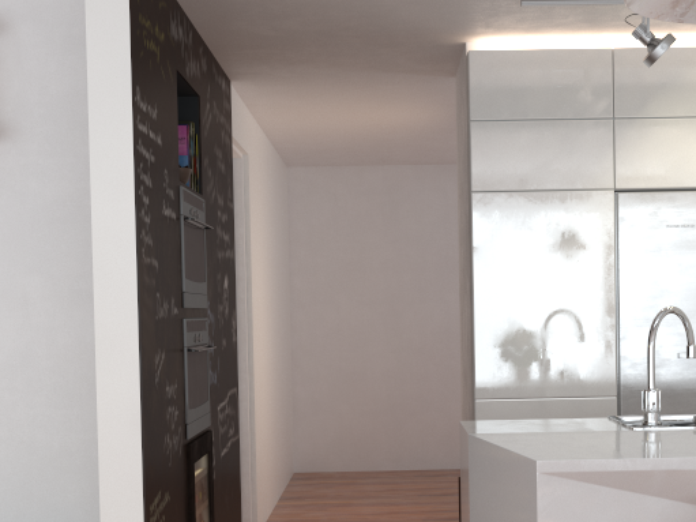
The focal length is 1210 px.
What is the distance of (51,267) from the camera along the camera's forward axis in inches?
173

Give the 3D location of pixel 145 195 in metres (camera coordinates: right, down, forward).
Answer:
(-0.66, -0.21, 3.98)

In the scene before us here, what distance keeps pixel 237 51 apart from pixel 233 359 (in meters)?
1.53

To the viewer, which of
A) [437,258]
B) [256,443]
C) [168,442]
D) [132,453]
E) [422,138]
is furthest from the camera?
[437,258]

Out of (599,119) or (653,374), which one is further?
(599,119)

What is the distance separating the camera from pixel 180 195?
4.65m

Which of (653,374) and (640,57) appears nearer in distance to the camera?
(653,374)

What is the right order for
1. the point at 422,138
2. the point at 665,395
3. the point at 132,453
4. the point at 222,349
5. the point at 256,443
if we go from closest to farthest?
the point at 132,453, the point at 665,395, the point at 222,349, the point at 256,443, the point at 422,138

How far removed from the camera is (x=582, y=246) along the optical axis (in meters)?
5.31

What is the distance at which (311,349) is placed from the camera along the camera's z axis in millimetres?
9922

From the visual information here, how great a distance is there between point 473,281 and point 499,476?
178cm

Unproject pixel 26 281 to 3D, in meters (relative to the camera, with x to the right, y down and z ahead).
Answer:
(-1.15, 0.08, 4.40)

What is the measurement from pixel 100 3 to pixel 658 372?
9.42 feet

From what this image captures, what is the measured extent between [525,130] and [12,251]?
225cm

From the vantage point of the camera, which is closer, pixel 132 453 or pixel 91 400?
pixel 132 453

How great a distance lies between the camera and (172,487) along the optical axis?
169 inches

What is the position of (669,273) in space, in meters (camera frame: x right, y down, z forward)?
(1.42, 0.05, 5.30)

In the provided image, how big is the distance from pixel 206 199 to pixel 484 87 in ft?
4.30

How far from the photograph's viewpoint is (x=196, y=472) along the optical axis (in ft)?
15.7

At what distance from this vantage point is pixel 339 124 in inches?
308

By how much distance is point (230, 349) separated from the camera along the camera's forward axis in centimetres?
602

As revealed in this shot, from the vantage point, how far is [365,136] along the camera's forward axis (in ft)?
27.5

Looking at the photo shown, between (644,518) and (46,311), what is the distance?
224cm
